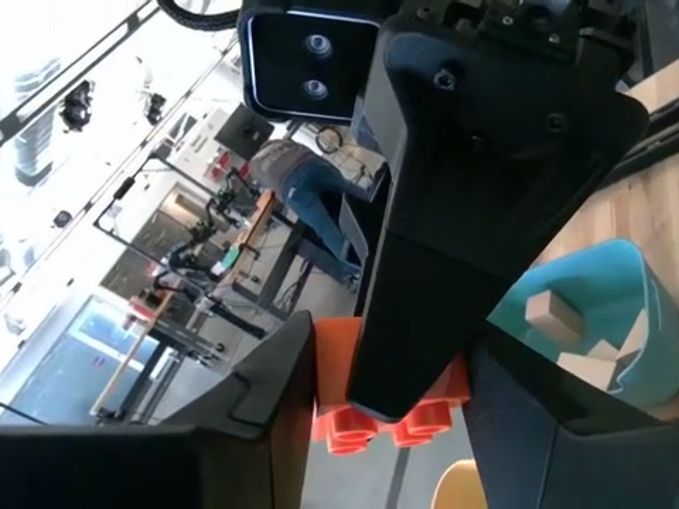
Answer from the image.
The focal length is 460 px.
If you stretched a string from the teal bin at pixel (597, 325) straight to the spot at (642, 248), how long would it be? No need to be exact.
0.1 m
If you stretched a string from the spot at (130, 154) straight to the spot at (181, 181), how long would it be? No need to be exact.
0.5 m
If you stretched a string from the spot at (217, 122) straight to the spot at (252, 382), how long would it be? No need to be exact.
4.8 m
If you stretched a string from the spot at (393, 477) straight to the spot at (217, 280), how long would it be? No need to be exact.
2.1 m
